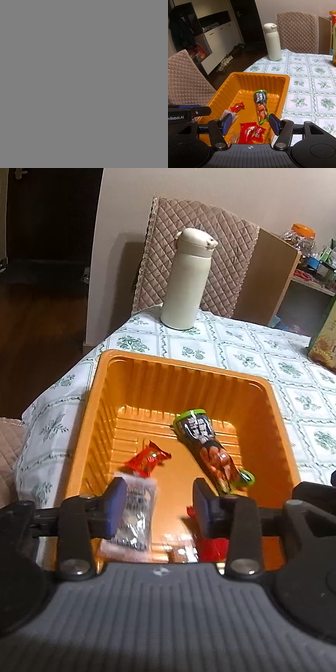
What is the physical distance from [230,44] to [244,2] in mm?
1307

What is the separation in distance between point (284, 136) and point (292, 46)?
1.117 m

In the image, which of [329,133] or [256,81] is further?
[256,81]

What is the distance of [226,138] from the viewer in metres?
0.256

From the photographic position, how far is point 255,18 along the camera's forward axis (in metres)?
2.392

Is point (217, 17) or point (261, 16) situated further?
point (217, 17)

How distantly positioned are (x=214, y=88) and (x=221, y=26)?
157.2 cm

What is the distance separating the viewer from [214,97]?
305mm

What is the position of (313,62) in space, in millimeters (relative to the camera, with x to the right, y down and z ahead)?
(291, -109, 422)

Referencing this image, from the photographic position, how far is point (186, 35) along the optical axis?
5.036 ft

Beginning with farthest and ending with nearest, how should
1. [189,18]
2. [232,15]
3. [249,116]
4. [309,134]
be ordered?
[232,15] → [189,18] → [249,116] → [309,134]

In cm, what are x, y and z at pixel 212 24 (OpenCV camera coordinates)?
(-94.1, -144.1, 205.4)

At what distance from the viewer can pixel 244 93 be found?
0.377 metres

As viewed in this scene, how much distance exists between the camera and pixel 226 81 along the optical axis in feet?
1.153

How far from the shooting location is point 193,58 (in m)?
1.887

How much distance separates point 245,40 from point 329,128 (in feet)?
10.638

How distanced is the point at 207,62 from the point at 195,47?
43.7 centimetres

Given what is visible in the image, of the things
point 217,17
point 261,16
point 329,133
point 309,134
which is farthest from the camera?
point 217,17

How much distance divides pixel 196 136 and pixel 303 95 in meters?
0.320

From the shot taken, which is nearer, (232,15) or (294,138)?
(294,138)

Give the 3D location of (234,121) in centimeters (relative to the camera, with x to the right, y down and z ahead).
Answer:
(-5.4, 11.3, 29.6)

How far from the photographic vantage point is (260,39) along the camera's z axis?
2806 mm

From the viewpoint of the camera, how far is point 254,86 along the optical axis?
359 mm
